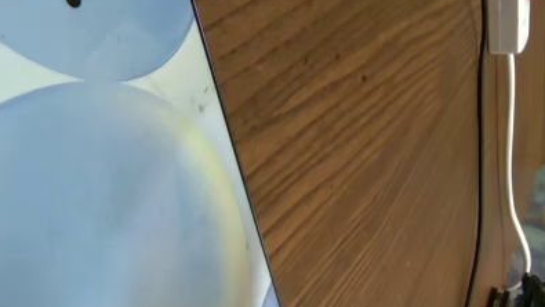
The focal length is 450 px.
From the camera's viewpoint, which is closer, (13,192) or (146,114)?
(13,192)

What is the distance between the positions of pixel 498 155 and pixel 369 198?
301 millimetres

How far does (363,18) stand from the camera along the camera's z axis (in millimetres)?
192

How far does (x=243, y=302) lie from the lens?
0.464 ft

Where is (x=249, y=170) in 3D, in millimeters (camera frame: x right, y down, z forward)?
(-7, 5, 143)

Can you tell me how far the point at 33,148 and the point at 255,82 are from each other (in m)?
0.07

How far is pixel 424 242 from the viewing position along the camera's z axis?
287mm

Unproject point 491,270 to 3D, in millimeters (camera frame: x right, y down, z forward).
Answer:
(243, 129, 480)

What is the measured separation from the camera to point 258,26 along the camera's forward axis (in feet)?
0.46

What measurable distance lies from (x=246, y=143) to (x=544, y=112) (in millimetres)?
786

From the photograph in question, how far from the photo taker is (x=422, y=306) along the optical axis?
29.7 cm

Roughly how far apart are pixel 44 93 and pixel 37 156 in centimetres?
1.2

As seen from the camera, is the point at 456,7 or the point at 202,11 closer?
the point at 202,11

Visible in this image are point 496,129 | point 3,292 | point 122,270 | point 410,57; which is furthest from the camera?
point 496,129

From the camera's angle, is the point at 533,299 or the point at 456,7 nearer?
the point at 533,299

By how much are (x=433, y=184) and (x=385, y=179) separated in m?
0.08

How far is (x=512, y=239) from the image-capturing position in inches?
22.14

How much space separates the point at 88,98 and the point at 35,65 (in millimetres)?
12

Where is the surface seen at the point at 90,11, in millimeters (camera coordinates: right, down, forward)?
(-37, -29, 93)

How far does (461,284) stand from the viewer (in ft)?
1.25

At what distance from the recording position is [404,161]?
24.7 centimetres

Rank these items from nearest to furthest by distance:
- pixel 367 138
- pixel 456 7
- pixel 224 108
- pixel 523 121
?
pixel 224 108 → pixel 367 138 → pixel 456 7 → pixel 523 121

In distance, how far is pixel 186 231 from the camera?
11.9 cm
